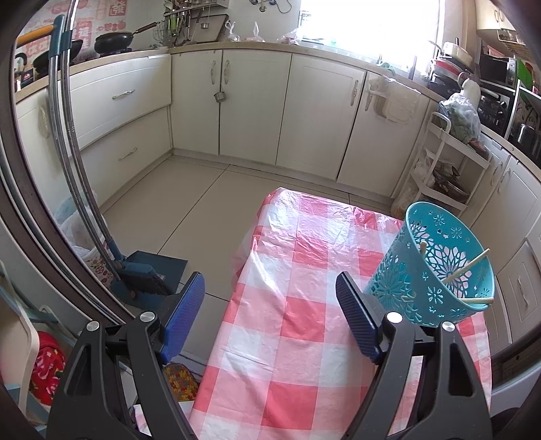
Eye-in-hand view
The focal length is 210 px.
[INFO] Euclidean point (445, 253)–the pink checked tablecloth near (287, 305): 21.5 centimeters
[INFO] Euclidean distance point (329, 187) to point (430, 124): 71.4 centimeters
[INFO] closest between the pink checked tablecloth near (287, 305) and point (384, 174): The pink checked tablecloth near (287, 305)
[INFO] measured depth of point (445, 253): 18.7 centimeters
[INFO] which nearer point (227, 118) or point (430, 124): Point (430, 124)
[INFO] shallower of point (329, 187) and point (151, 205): Point (151, 205)
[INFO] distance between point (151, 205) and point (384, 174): 127.9 centimeters
